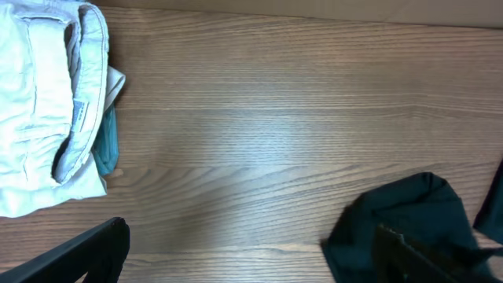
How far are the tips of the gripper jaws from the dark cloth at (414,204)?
About 42.6 cm.
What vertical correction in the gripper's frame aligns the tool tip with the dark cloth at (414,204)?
Down: 20.5 cm.
